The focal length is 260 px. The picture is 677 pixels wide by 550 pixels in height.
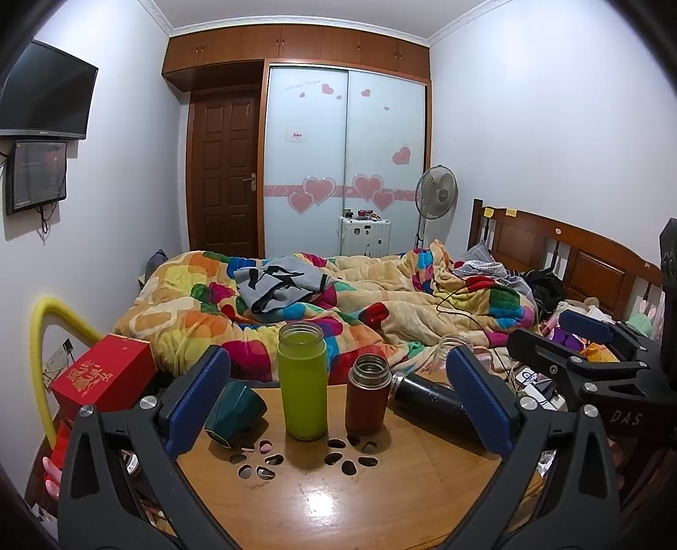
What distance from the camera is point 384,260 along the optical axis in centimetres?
129.5

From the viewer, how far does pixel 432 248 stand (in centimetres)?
111.8

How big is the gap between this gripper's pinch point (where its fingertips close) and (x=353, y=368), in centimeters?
21.0

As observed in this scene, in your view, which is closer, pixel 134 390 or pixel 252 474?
pixel 252 474

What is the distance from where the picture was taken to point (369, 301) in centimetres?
89.1

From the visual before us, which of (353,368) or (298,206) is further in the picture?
(298,206)

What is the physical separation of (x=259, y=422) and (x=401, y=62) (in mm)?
2717

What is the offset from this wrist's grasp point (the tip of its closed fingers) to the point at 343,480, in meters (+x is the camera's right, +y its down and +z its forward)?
(0.006, 0.234, 0.129)

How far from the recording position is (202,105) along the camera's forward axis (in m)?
2.087

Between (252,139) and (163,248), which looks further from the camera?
(252,139)

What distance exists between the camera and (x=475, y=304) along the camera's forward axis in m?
0.836

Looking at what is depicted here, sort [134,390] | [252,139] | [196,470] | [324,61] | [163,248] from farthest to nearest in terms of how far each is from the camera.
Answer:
1. [252,139]
2. [163,248]
3. [324,61]
4. [134,390]
5. [196,470]

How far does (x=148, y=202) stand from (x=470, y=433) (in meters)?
2.417

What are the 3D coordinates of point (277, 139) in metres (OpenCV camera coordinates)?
(-0.514, -1.114, 1.921)

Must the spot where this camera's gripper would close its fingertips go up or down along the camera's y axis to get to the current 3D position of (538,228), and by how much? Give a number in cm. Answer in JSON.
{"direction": "up", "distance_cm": 27.7}

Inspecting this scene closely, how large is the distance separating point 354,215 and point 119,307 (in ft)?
6.045

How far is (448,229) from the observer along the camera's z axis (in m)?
2.004

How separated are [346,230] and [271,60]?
162.7cm

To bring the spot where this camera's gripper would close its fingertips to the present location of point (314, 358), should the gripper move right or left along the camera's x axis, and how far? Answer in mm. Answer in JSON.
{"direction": "left", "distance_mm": 28}

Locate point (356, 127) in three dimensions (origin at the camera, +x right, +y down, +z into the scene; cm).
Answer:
(15.2, -125.2, 198.7)

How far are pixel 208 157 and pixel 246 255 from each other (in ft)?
3.845

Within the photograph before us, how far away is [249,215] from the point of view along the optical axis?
2.617 m

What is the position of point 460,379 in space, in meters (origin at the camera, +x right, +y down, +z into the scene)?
(0.054, 0.047, 0.100)

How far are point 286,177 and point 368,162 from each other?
2.352 feet

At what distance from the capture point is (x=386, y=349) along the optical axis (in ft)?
2.251

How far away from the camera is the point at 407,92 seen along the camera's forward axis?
6.313 feet

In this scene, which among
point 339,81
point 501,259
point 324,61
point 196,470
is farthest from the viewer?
point 339,81
